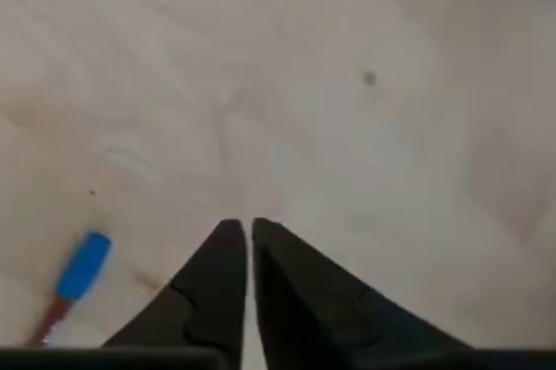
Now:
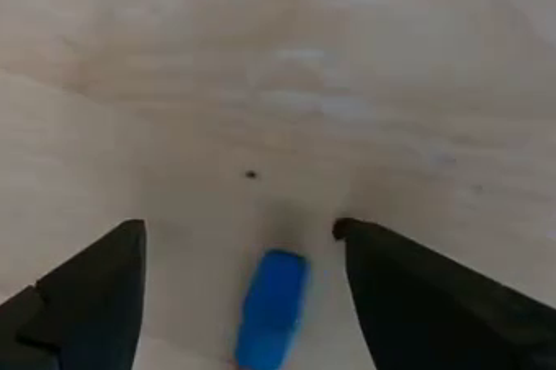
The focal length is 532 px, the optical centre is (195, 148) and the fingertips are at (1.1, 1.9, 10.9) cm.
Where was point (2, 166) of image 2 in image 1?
out of view
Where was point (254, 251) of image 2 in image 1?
[82, 232]
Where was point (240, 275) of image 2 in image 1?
[70, 245]
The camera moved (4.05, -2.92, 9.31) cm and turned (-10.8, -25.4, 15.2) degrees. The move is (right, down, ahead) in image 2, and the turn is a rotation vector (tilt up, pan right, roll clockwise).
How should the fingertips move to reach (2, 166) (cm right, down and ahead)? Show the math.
Same point in image 1: out of view, so can't triangulate
Depth by eye: about 11.3 cm
Right of the camera = (x - centre x) * depth / focal length = (2 - 195) * 11.3 / 532 = -4.1 cm
Down from the camera = (y - centre y) * depth / focal length = (166 - 148) * 11.3 / 532 = 0.4 cm
From the fingertips = (right, down, depth) - fingertips = (-4.1, 0.4, 11.3) - (1.1, 1.9, 10.9) = (-5.2, -1.5, 0.4) cm
Would closing now pinch that exact spot? no
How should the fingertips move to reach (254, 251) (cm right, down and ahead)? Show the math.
Same point in image 1: (82, 232)
Lens distortion: small
With the camera's turn undone = (82, 232) rotated by (10.8, 25.4, -15.2) degrees = (332, 126)
Shift in y = 126 - 251 = -125 px
Pixels from centre = 126 - 148 = -22 px
Depth = (focal length * move down - pixels from centre * move ahead) / shift = (532 * (-2.92) - (-22) * 9.31) / (-125) = (-1553.44 - (-204.82)) / (-125) = -1348.62 / (-125) = 10.8 cm
Right of the camera = (x - centre x) * depth / focal length = (254 - 195) * 10.8 / 532 = 1.2 cm
Down from the camera = (y - centre y) * depth / focal length = (251 - 148) * 10.8 / 532 = 2.1 cm
From the fingertips = (right, down, depth) - fingertips = (1.2, 2.1, 10.8) - (1.1, 1.9, 10.9) = (0.1, 0.2, -0.1) cm
Would closing now pinch that exact spot? yes
